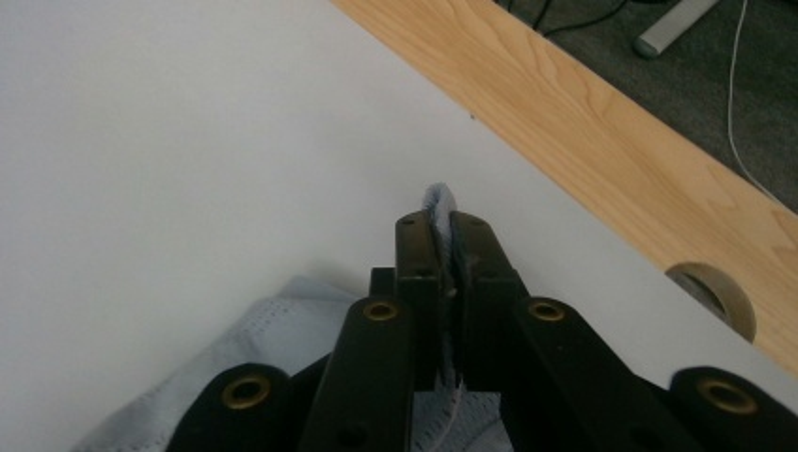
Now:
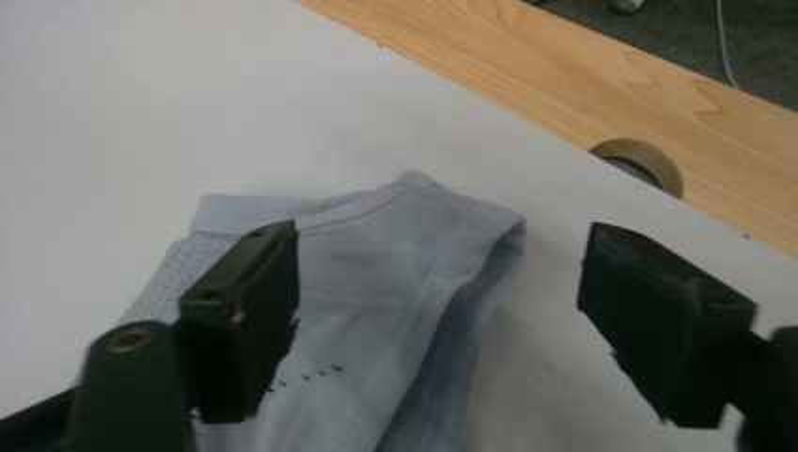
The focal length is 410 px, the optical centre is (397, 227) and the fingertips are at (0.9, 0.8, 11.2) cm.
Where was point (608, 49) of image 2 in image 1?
[693, 159]
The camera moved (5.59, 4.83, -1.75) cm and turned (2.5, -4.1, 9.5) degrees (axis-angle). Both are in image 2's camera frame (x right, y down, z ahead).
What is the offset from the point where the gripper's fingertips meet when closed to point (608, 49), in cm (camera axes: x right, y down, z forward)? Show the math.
Same point in image 1: (693, 159)
Lens distortion: small
With the camera's turn undone = (693, 159) rotated by (-2.5, 4.1, -9.5) degrees = (722, 121)
Disparity in x = 722 - 608 = 114 px
Pixels from centre = 722 - 397 = 325 px
Depth = (focal length * move right - pixels from centre * move ahead) / disparity = (410 * 5.59 - 325 * (-1.75)) / 114 = (2291.9 - (-568.75)) / 114 = 2860.65 / 114 = 25.1 cm
Right of the camera: about 13.1 cm
Down from the camera: about -11.0 cm
Offset = (right, down, depth) - fingertips = (13.1, -11.0, 25.1) - (0.9, 0.8, 11.2) = (12.2, -11.8, 13.9) cm
Between the fingers? no
